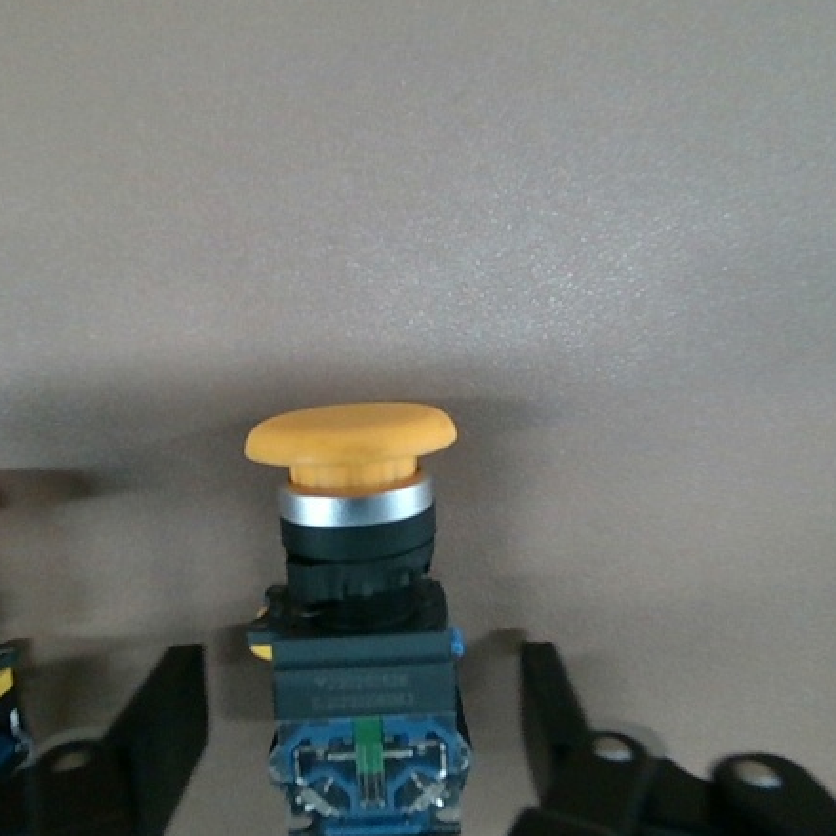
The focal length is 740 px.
How would the gripper need to translate, in its own coordinates, for its tips to touch the yellow button near [349, 602]?
left by 0.1cm, up by 2.6cm, back by 2.5cm
